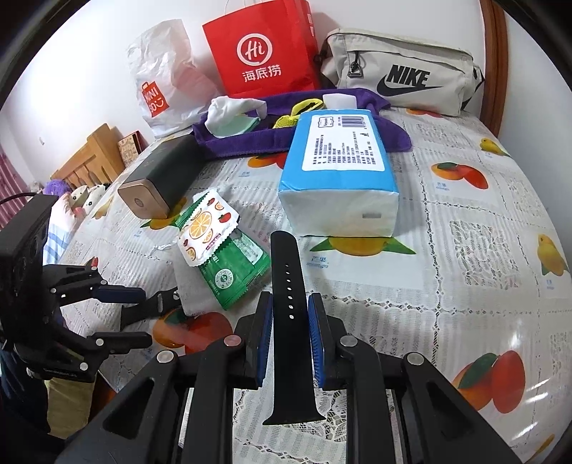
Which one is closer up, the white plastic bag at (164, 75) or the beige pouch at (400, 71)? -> the beige pouch
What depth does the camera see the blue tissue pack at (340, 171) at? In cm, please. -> 15.3cm
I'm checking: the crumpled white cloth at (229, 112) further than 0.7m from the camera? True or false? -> false
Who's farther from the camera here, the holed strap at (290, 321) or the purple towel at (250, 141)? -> the purple towel
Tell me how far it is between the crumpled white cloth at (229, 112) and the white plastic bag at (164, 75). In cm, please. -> 26.3cm
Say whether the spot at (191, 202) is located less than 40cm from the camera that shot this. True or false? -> true
